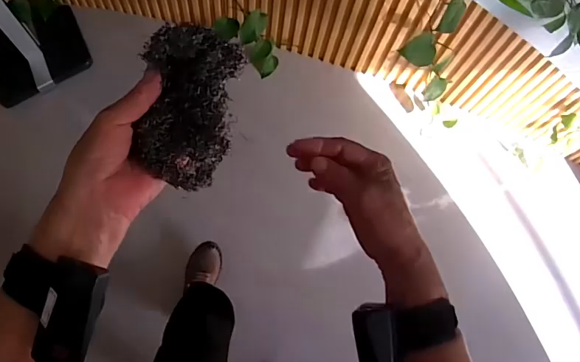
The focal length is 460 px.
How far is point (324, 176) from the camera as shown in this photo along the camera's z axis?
387 millimetres

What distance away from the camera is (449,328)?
1.186ft

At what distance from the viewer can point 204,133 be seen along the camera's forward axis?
0.960 feet

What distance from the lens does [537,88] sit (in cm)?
118.7

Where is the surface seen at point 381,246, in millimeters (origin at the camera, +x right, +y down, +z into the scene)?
(80, 55, 385)

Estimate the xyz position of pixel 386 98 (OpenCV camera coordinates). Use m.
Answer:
(0.318, -0.258, 1.430)

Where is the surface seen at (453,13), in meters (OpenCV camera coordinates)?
(0.369, -0.345, 0.889)

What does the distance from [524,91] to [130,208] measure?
1277 mm

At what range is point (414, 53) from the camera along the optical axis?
0.992m

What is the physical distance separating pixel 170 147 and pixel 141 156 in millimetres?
23

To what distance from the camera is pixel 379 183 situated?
0.378 meters

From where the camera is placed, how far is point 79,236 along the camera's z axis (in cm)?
26.6

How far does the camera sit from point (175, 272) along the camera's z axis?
1.157 meters

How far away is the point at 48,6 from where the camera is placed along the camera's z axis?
1378mm
